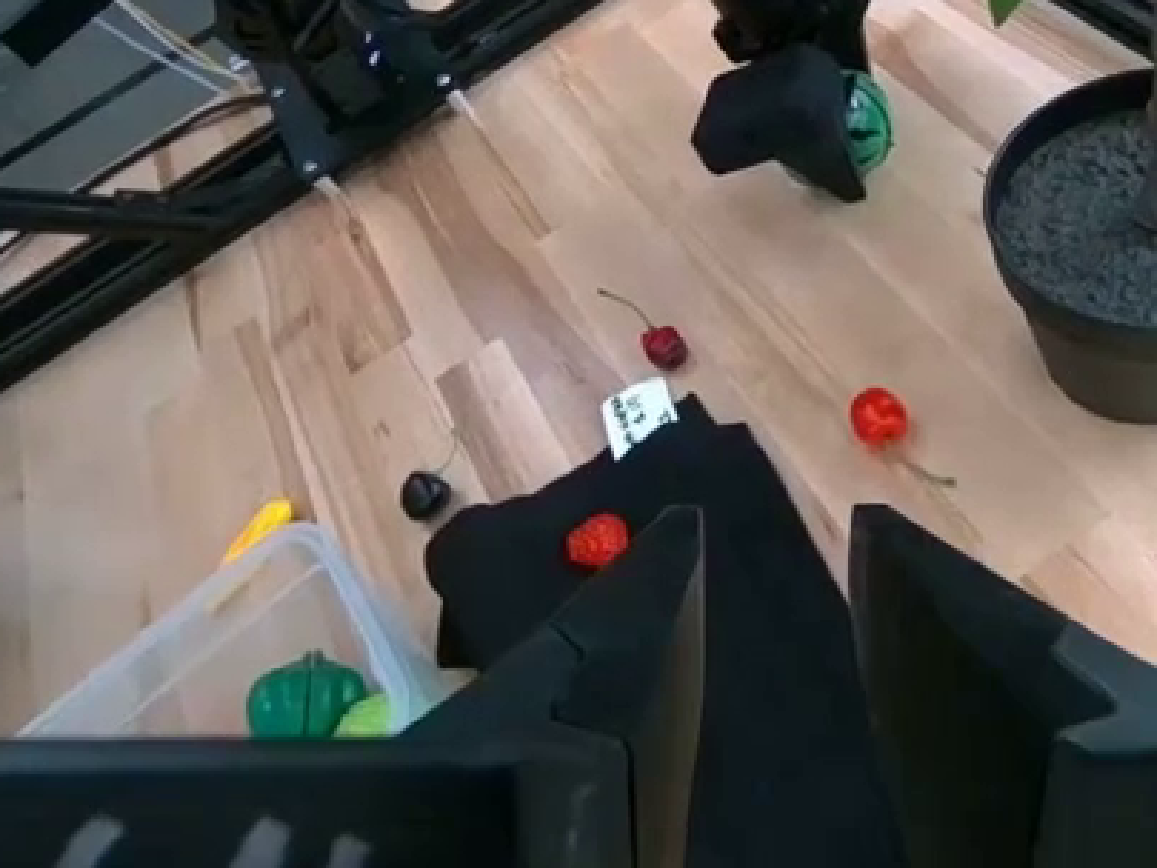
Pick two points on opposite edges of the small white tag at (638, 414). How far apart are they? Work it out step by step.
True span ≈ 3.5 cm
Edge pixels: (607, 432), (670, 397)
Span in the image = √((670 − 607)² + (432 − 397)²) = 72 px
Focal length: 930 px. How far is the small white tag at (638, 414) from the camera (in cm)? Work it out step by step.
Depth = focal length × true span / span in the image = 930 × 3.5 / 72 = 45.2 cm
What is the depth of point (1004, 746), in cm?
6.4
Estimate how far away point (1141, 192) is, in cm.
32.7
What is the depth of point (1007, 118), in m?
0.49
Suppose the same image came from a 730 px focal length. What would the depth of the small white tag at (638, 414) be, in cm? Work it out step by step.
Depth = focal length × true span / span in the image = 730 × 3.5 / 72 = 35.5 cm
